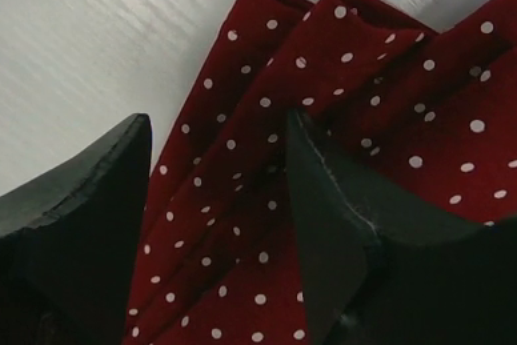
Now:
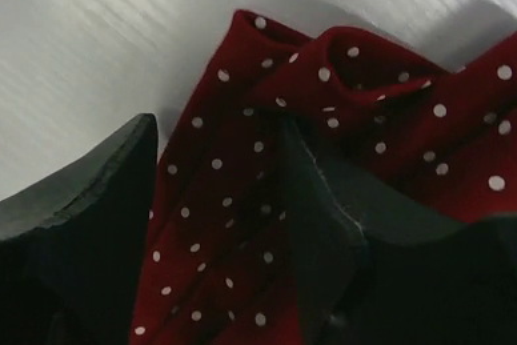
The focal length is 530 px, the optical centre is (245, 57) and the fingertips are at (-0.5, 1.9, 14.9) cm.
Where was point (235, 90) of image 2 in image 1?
[242, 50]
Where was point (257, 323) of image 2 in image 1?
[261, 260]
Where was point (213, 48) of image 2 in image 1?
[226, 12]
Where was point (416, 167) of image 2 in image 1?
[407, 116]
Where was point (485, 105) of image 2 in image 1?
[469, 56]
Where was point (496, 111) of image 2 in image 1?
[480, 64]
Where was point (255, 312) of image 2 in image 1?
[259, 252]
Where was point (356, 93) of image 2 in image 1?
[355, 56]
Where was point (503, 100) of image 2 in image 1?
[485, 53]
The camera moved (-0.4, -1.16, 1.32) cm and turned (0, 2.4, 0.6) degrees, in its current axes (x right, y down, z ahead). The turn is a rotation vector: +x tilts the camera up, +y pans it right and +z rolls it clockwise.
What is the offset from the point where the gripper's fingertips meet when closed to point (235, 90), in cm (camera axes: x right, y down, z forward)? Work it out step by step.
In image 1: (242, 50)
Lens distortion: small
With the camera's turn undone = (242, 50) rotated by (0, -2.4, -0.6) degrees = (220, 50)
Shift in y = 50 - 90 = -40 px
Pixels from centre = 50 - 57 = -7 px
Depth = (focal length * move down - pixels from centre * move ahead) / shift = (530 * (-1.16) - (-7) * 1.32) / (-40) = (-614.8 - (-9.24)) / (-40) = -605.56 / (-40) = 15.1 cm
Right of the camera = (x - centre x) * depth / focal length = (235 - 245) * 15.1 / 530 = -0.3 cm
Down from the camera = (y - centre y) * depth / focal length = (90 - 57) * 15.1 / 530 = 0.9 cm
Offset = (right, down, depth) - fingertips = (-0.3, 0.9, 15.1) - (-0.5, 1.9, 14.9) = (0.2, -1.0, 0.2) cm
Between the fingers? maybe
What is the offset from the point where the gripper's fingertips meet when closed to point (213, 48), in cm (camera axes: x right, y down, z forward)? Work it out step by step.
In image 1: (226, 12)
Lens distortion: small
With the camera's turn undone = (226, 12) rotated by (0, -2.4, -0.6) degrees = (203, 12)
Shift in y = 12 - 48 = -36 px
Pixels from centre = 12 - 57 = -45 px
Depth = (focal length * move down - pixels from centre * move ahead) / shift = (530 * (-1.16) - (-45) * 1.32) / (-36) = (-614.8 - (-59.4)) / (-36) = -555.4 / (-36) = 15.4 cm
Right of the camera = (x - centre x) * depth / focal length = (213 - 245) * 15.4 / 530 = -0.9 cm
Down from the camera = (y - centre y) * depth / focal length = (48 - 57) * 15.4 / 530 = -0.3 cm
Offset = (right, down, depth) - fingertips = (-0.9, -0.3, 15.4) - (-0.5, 1.9, 14.9) = (-0.4, -2.2, 0.5) cm
Between the fingers? no
